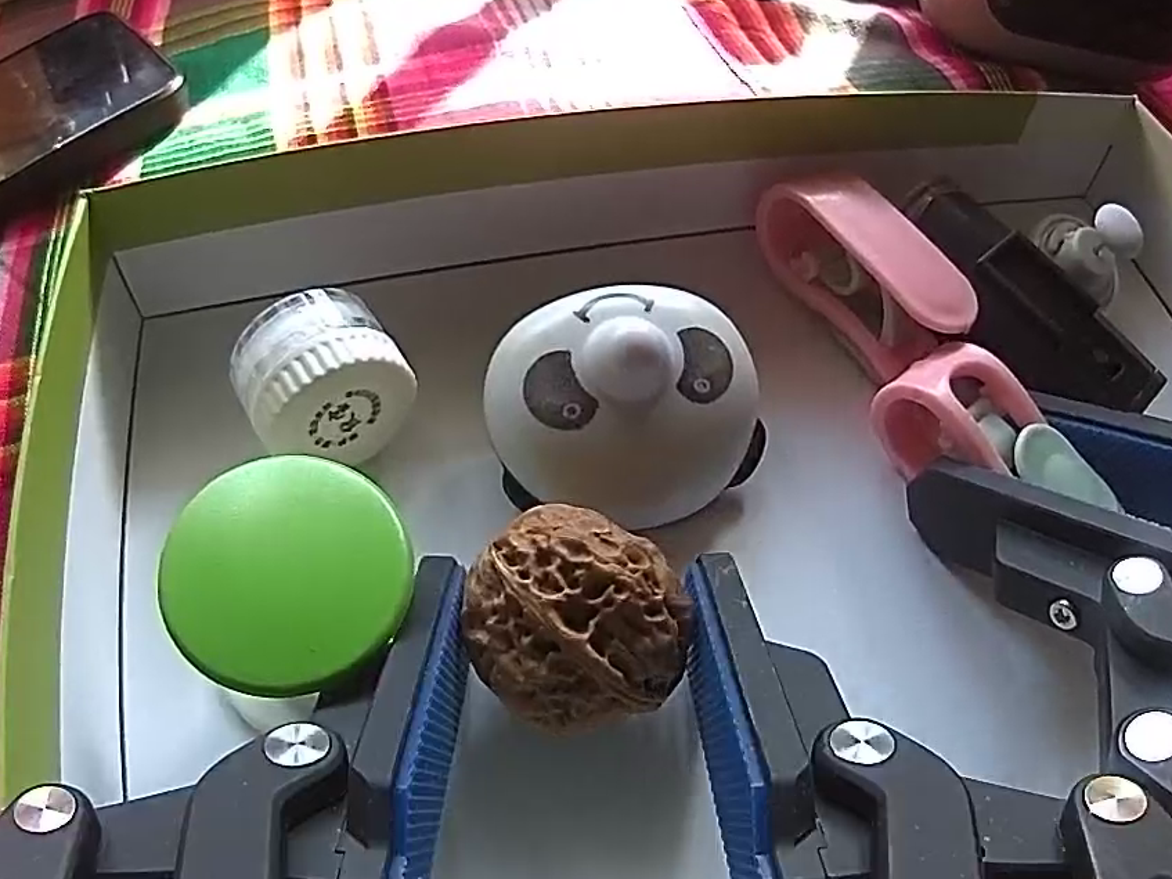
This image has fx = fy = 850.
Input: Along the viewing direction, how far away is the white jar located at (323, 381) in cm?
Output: 12.4 centimetres
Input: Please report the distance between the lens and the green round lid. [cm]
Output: 9.9 centimetres
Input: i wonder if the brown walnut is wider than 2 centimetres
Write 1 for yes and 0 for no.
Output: 1
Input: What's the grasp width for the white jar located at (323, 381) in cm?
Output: 2.6 centimetres
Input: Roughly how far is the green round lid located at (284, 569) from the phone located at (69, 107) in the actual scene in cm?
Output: 16.6 centimetres
